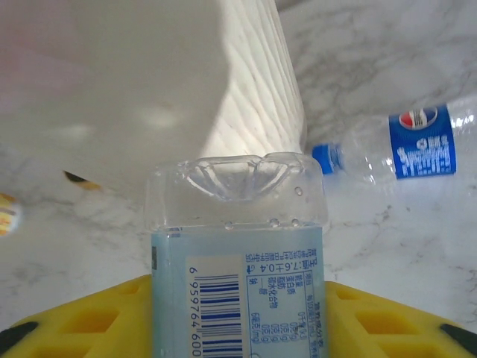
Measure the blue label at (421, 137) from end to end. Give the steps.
Physical span ≈ 5.3 cm
Edges: (417, 110), (427, 176)
Span in the image = √((427 - 417)² + (176 - 110)²) = 67 px
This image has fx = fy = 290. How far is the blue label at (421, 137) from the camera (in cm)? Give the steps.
Distance from the camera = focal length × physical span / span in the image = 290 × 5.3 / 67 = 22.9 cm
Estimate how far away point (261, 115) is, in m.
0.22
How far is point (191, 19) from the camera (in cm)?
13.8
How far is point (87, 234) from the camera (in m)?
0.42
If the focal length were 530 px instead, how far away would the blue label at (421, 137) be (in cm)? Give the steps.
Distance from the camera = focal length × physical span / span in the image = 530 × 5.3 / 67 = 41.9 cm
